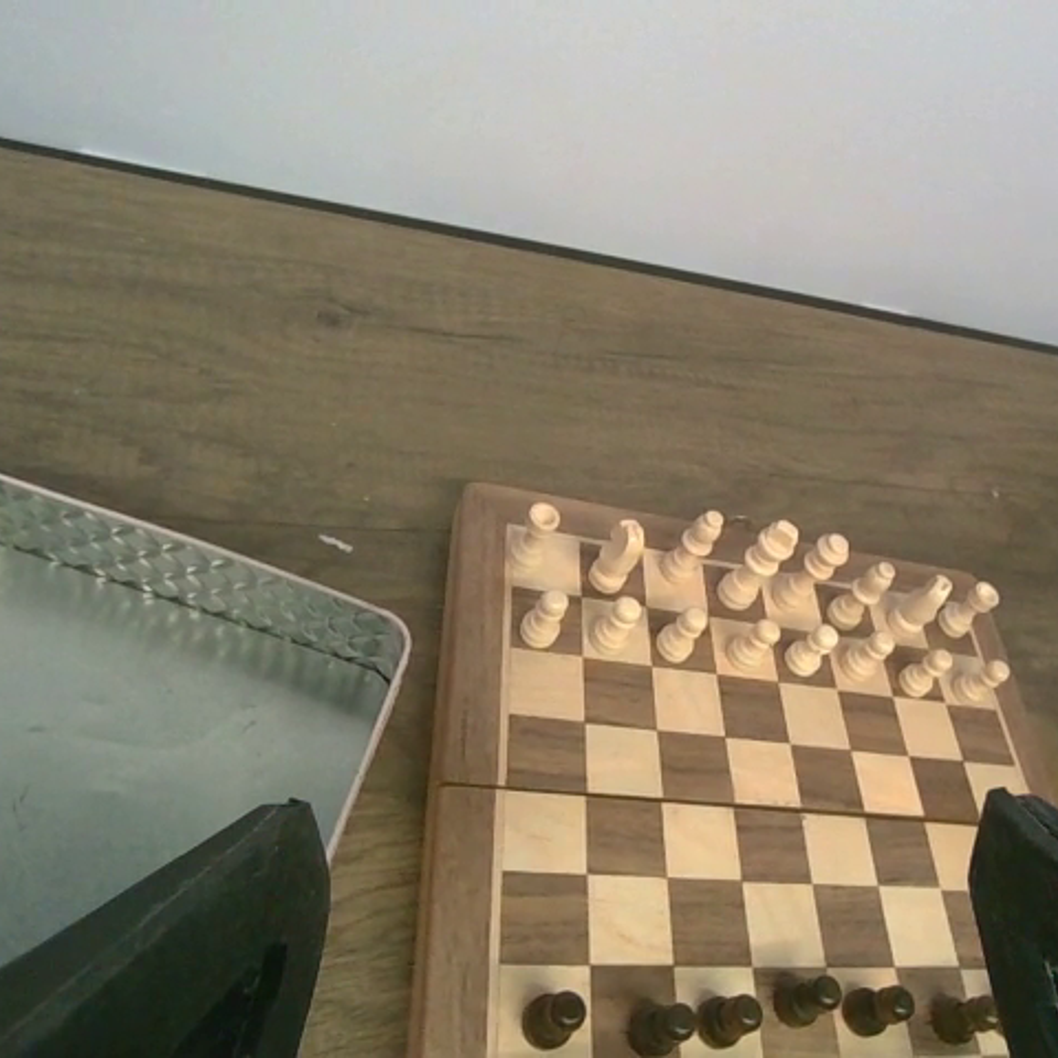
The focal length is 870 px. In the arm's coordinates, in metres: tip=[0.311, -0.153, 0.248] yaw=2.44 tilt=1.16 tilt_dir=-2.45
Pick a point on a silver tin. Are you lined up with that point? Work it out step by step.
Silver tin: pixel (153, 662)
Going straight down, the gripper lands: below the picture
Offset right in the picture ~ -0.104 m
Offset up in the picture ~ 0.133 m
Picture right, in the arm's axes = (cos(yaw), sin(yaw)) = (cos(2.44), sin(2.44)) = (-0.764, 0.645)
Picture up, in the arm's axes = (-sin(yaw), cos(yaw)) = (-0.645, -0.764)
Move = offset right * picture right + offset up * picture up = -0.104 * (-0.764, 0.645) + 0.133 * (-0.645, -0.764) = (-0.006, -0.169) m
New position = tip + move = (0.311, -0.153) + (-0.006, -0.169) = (0.305, -0.322) m
Length of the move = sqrt((-0.006)**2 + (-0.169)**2) = 0.169 m
Lined up (within 0.02 m)? 0.169 >= 0.02, so no
